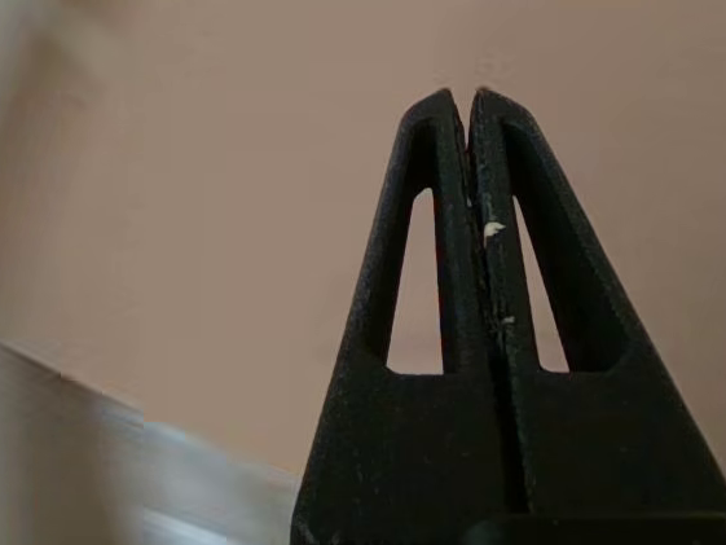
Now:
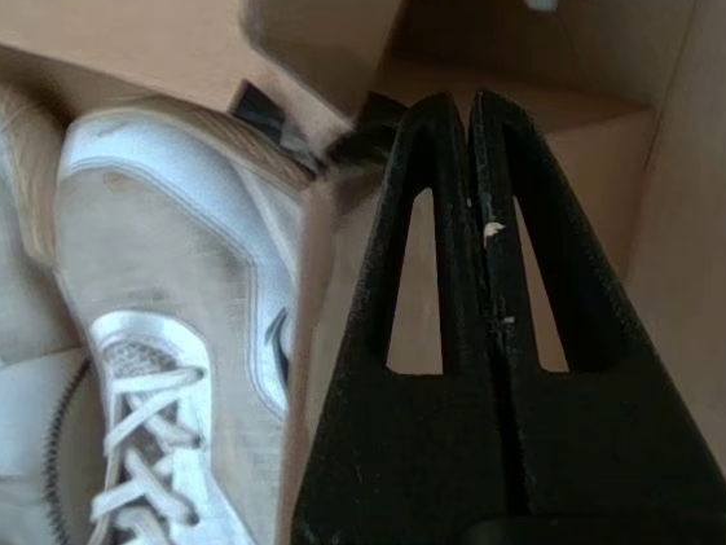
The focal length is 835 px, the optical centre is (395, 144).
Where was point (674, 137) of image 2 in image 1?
hidden
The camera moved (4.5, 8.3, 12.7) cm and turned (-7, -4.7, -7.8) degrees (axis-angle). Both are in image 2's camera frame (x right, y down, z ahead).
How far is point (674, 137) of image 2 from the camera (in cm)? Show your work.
Match in image 1: hidden, so can't triangulate
Depth by eye ≈ 20.2 cm
